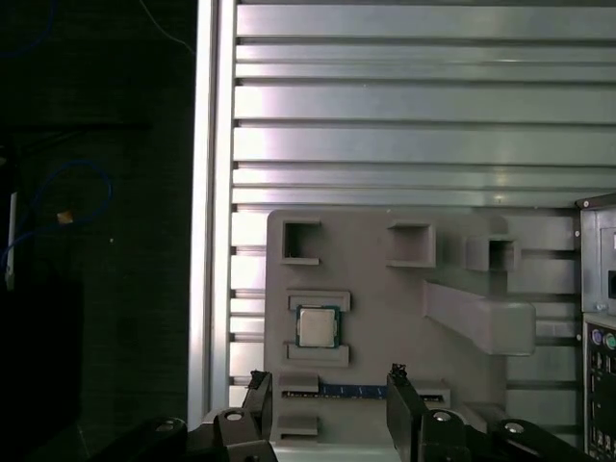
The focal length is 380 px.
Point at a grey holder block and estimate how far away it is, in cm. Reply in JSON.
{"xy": [501, 327], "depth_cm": 20.3}
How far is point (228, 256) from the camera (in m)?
0.354
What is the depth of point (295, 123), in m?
0.359
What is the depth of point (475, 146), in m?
0.354
